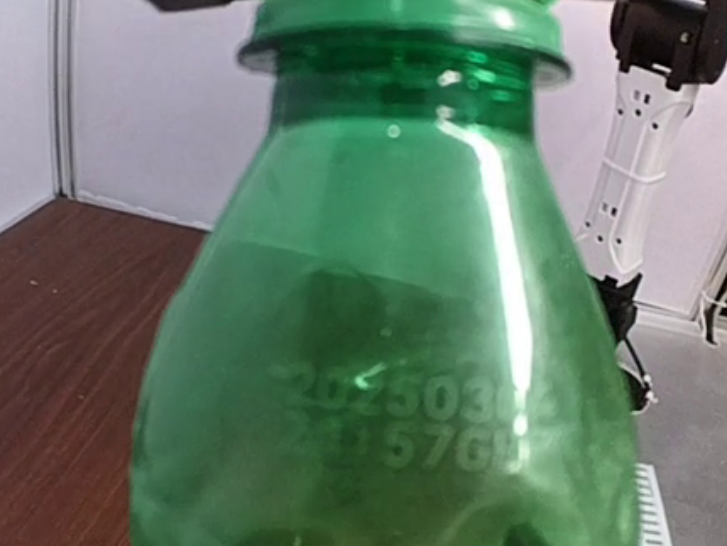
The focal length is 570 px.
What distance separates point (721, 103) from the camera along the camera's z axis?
60.8 centimetres

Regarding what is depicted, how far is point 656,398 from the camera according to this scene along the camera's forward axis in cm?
58.2

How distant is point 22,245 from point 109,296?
0.184 meters

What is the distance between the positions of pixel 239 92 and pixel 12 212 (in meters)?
0.383

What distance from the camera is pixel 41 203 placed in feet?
2.527

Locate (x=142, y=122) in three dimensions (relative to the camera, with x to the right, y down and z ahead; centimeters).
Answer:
(-32.5, -22.0, 77.5)

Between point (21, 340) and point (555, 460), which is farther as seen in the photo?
point (21, 340)

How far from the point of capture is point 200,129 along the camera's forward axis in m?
0.762

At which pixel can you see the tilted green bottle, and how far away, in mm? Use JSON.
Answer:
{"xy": [384, 413], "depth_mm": 53}

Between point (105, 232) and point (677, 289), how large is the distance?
2.653ft

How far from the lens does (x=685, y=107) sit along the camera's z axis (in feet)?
1.306

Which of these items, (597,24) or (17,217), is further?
(17,217)

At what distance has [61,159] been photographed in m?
0.809

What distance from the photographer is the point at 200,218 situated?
81.7 centimetres

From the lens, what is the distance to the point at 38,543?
330mm

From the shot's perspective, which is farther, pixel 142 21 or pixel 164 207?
pixel 164 207

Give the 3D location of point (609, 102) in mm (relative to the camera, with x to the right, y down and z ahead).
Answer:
(310, -214, 650)

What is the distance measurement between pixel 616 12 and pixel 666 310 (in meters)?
0.494
